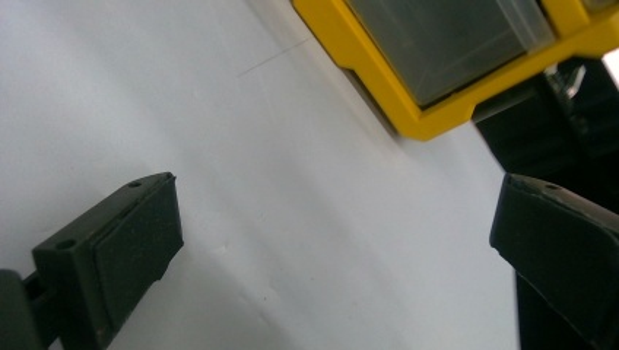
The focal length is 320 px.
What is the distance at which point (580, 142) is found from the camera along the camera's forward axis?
1092 mm

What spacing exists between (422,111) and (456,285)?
0.391ft

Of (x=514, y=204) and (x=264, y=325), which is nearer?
(x=514, y=204)

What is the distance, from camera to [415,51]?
19.9 centimetres

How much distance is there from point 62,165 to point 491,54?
0.685ft

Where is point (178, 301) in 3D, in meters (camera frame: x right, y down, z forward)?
(-0.039, 0.038, 0.096)

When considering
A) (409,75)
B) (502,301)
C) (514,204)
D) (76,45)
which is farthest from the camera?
(502,301)

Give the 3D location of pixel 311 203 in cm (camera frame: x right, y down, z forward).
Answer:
(0.2, 1.3, 15.0)

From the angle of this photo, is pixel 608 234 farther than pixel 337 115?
No

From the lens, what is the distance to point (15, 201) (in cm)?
8.0

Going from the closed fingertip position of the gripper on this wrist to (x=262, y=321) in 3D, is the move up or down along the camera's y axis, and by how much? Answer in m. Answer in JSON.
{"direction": "down", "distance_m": 0.043}

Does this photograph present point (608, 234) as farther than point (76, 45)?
No

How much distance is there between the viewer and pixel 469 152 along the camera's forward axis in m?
0.35

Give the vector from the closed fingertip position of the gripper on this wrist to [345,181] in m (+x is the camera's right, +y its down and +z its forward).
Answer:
(0.011, -0.005, 0.061)

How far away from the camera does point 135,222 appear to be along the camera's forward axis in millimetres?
64

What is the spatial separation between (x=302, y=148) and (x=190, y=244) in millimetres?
76

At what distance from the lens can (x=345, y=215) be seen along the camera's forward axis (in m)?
0.16

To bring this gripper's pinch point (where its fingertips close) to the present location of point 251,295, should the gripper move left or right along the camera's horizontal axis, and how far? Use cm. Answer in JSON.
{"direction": "left", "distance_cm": 2.9}

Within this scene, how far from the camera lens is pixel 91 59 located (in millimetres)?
106

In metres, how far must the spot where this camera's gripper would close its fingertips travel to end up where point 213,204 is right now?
0.04

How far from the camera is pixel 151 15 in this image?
12.9cm

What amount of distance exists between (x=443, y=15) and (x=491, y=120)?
4.974 ft

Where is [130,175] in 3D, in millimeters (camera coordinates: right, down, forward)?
(-57, 0, 101)

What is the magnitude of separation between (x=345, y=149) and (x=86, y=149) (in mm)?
127

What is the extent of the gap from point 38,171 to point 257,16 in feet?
0.44

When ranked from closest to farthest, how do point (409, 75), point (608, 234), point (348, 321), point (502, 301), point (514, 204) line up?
point (608, 234) → point (514, 204) → point (348, 321) → point (409, 75) → point (502, 301)

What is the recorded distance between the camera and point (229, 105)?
0.14m
